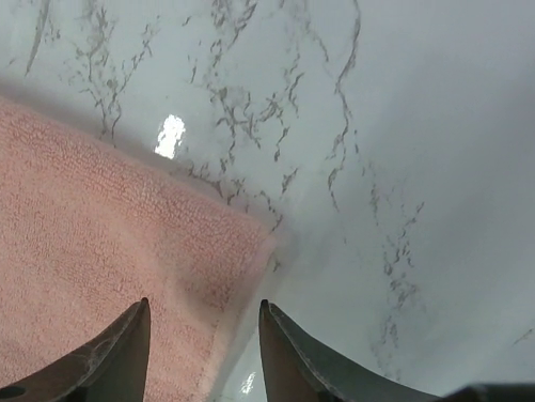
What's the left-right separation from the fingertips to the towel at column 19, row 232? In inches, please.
Estimate: 3.3 inches left.

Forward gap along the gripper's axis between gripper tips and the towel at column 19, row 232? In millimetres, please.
50 millimetres forward.

